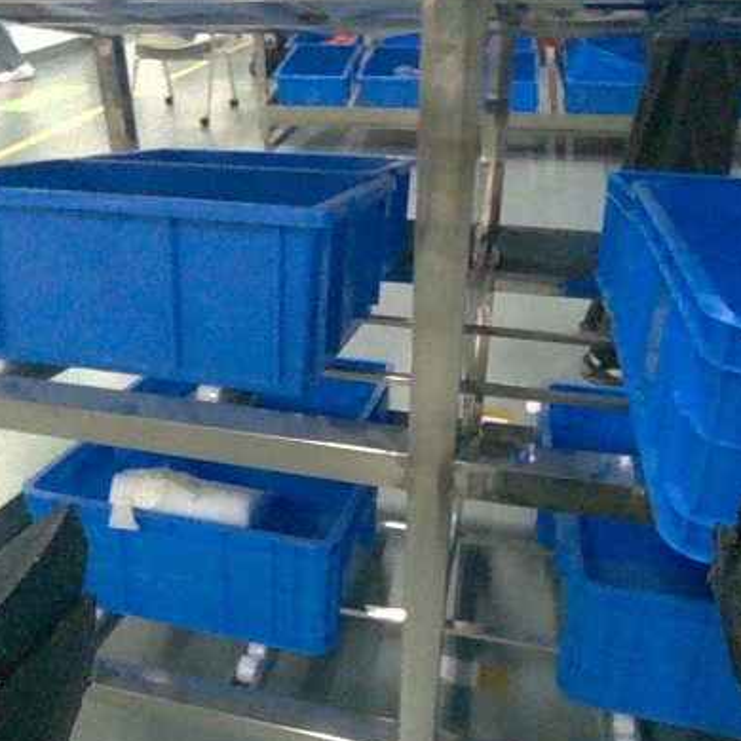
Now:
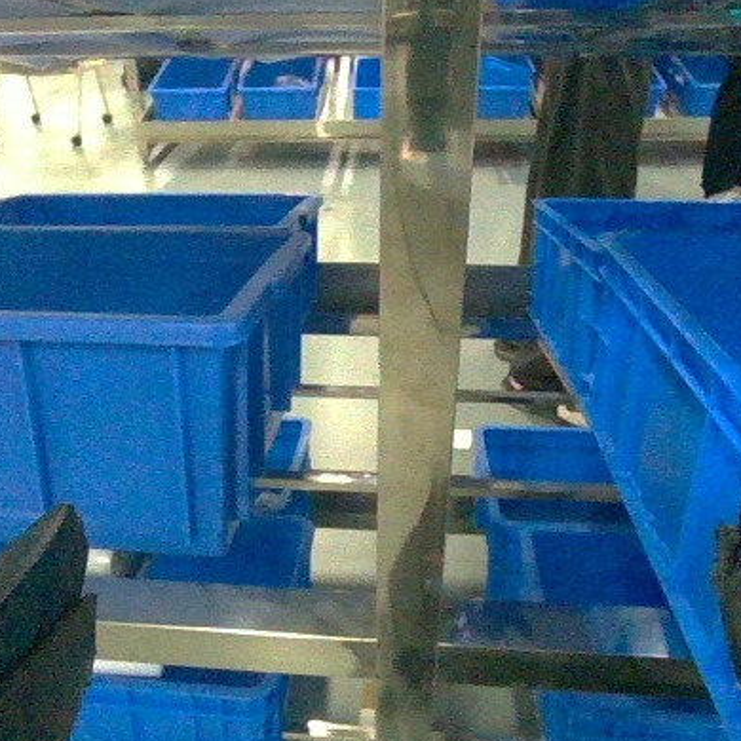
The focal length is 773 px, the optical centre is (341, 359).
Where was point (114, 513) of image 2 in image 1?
[225, 355]
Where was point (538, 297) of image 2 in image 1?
[601, 257]
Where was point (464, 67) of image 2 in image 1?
[477, 12]
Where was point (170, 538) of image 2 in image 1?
[264, 374]
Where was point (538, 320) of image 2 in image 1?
[599, 276]
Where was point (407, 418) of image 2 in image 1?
[435, 268]
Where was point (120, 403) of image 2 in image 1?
[236, 269]
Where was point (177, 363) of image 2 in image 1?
[279, 239]
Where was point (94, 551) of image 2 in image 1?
[207, 388]
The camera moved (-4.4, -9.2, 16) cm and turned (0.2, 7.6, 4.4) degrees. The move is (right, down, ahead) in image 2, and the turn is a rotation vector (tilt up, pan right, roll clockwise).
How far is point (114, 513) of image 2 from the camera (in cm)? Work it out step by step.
Match in image 1: (225, 355)
Lens distortion: small
Corrected for the turn = (225, 355) rotated by (-0.2, -7.6, -4.4) degrees = (118, 371)
Shift in y = 371 - 513 = -142 px
Pixels from centre = 371 - 359 = 12 px
Depth = (focal length · move down - pixels from centre · move ahead) / shift = (773 · (-9.2) - 12 · 16) / (-142) = (-7111.6 - 192) / (-142) = -7303.6 / (-142) = 51.4 cm
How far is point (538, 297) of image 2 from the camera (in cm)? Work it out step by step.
Match in image 1: (601, 257)
Lens distortion: small
Corrected for the turn = (601, 257) rotated by (-0.2, -7.6, -4.4) degrees = (483, 248)
Shift in x = 483 - 538 = -55 px
Pixels from centre = 483 - 341 = 142 px
Depth = (focal length · move right - pixels from centre · move ahead) / shift = (773 · (-4.4) - 142 · 16) / (-55) = (-3401.2 - 2272) / (-55) = -5673.2 / (-55) = 103.1 cm
